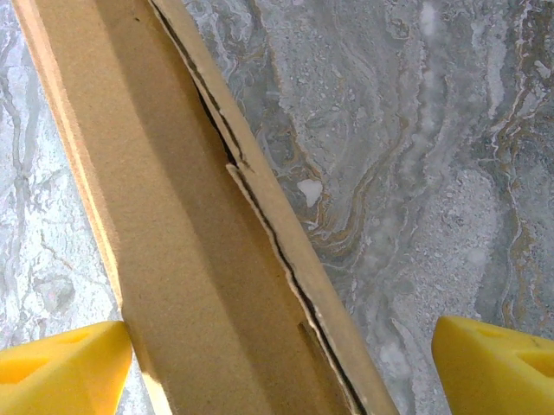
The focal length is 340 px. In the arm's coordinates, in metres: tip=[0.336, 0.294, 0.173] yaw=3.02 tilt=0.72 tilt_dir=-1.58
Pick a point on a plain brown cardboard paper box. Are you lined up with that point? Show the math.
Plain brown cardboard paper box: pixel (241, 328)
Where the gripper would land if it went straight down: (282, 335)
Error right in the picture ≈ -0.008 m
Error up in the picture ≈ 0.003 m
Picture right, in the arm's axes = (cos(yaw), sin(yaw)) = (cos(3.02), sin(3.02)) = (-0.993, 0.121)
Picture up, in the arm's axes = (-sin(yaw), cos(yaw)) = (-0.121, -0.993)
Move = error right × picture right + error up × picture up = -0.008 × (-0.993, 0.121) + 0.003 × (-0.121, -0.993) = (0.008, -0.004) m
New position = tip + move = (0.336, 0.294) + (0.008, -0.004) = (0.344, 0.290) m
Distance to move = √(0.008² + (-0.004)²) = 0.009 m
Lined up (within 0.02 m)? 0.009 < 0.02, so yes
